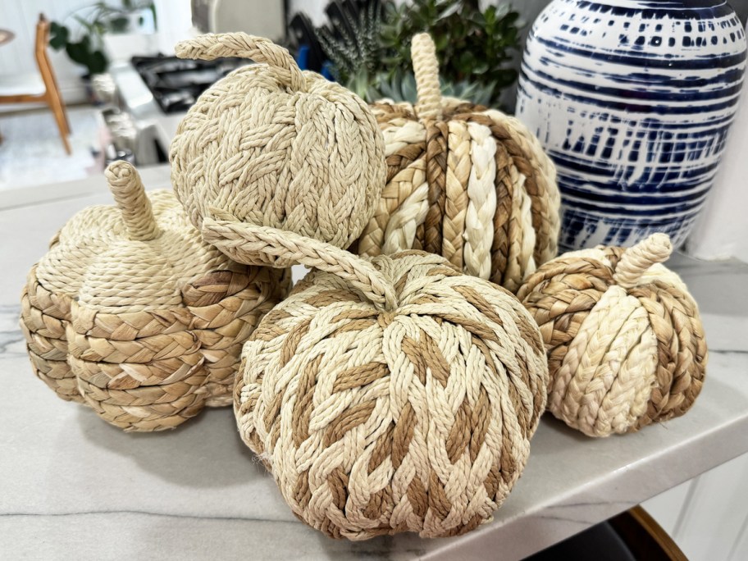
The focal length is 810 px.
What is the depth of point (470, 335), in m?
0.438
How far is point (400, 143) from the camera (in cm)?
54.0
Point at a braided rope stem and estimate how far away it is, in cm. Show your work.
Location: (299, 253)
Edges: (202, 223), (393, 287)
Span in the image = √((393 − 202)² + (287 − 223)²) = 201 px
Real span ≈ 11.3 cm
Depth = focal length × real span / span in the image = 810 × 11.3 / 201 = 45.5 cm
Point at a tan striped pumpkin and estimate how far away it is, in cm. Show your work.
Location: (462, 184)
Edges: (393, 102), (528, 272)
Span in the image = √((528 − 393)² + (272 − 102)²) = 217 px
Real span ≈ 14.6 cm
Depth = focal length × real span / span in the image = 810 × 14.6 / 217 = 54.5 cm
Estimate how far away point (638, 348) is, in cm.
49.0
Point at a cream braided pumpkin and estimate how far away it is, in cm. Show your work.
Location: (387, 389)
Edges: (212, 230), (515, 481)
Span in the image = √((515 − 212)² + (481 − 230)²) = 393 px
Real span ≈ 21.0 cm
Depth = focal length × real span / span in the image = 810 × 21.0 / 393 = 43.3 cm
